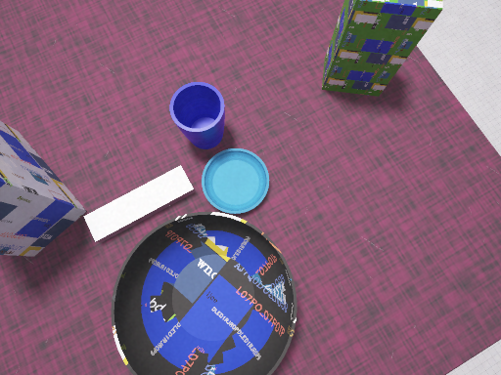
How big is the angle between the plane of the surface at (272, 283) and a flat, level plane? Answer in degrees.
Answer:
58°
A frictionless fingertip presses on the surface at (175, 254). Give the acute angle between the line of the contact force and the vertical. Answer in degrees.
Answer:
53°
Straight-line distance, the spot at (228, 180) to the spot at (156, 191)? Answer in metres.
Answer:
0.090m
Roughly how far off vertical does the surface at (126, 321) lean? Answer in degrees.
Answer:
13°
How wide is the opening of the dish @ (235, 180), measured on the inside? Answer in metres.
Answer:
0.077m
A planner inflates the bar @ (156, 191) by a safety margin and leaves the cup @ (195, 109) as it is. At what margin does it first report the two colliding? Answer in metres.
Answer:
0.032m
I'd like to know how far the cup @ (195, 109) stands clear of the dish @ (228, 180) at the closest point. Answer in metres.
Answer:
0.012m
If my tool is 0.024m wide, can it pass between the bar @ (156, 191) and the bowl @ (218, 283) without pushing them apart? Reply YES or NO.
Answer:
YES
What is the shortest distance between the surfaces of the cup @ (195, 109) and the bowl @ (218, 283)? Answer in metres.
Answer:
0.090m
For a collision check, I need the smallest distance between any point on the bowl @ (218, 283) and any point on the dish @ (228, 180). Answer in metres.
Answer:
0.034m
